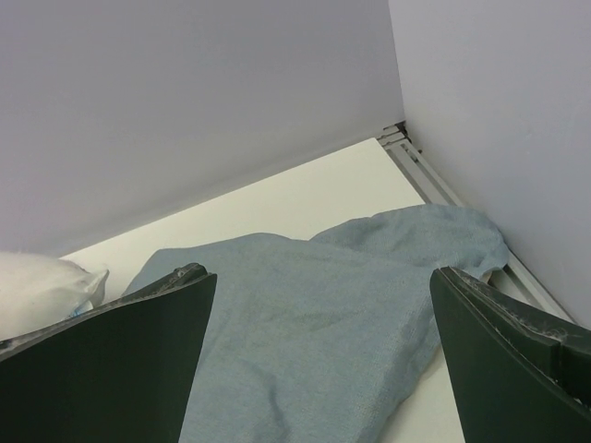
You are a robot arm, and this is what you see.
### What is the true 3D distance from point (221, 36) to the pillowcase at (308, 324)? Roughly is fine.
48 centimetres

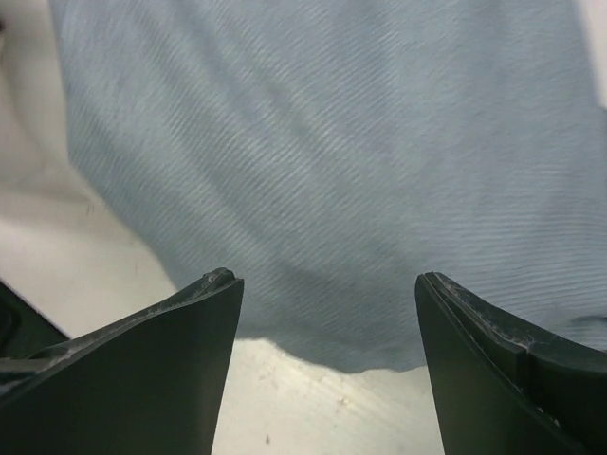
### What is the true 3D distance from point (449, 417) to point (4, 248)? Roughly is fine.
49 centimetres

